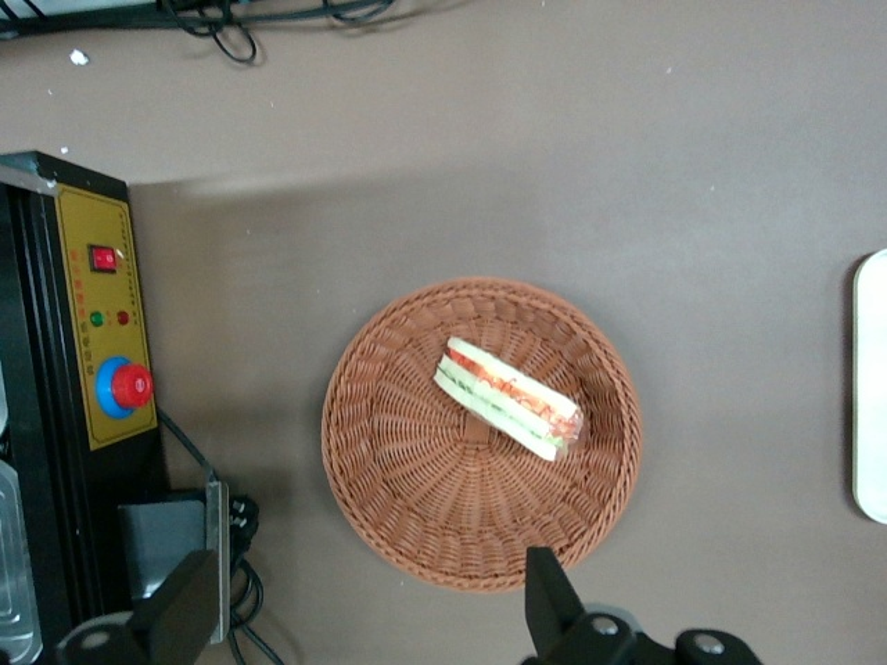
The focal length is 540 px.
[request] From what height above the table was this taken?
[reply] The camera is 21.3 inches above the table.
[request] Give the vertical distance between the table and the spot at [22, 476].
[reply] Relative to the table, the height of the spot at [22, 476] is 5.7 inches.
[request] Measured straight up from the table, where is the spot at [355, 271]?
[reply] Relative to the table, the height of the spot at [355, 271] is 0.0 inches.
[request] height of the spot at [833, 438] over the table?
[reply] Measured up from the table, the spot at [833, 438] is at 0.0 inches.
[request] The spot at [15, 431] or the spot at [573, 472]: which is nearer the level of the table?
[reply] Of the spot at [15, 431] and the spot at [573, 472], the spot at [573, 472] is lower.
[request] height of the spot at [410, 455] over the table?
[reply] Relative to the table, the height of the spot at [410, 455] is 0.8 inches.
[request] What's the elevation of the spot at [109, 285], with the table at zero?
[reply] Relative to the table, the height of the spot at [109, 285] is 2.2 inches.
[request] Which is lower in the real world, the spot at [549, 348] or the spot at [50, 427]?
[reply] The one that's lower is the spot at [549, 348].
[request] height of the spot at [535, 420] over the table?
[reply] Relative to the table, the height of the spot at [535, 420] is 4.8 inches.
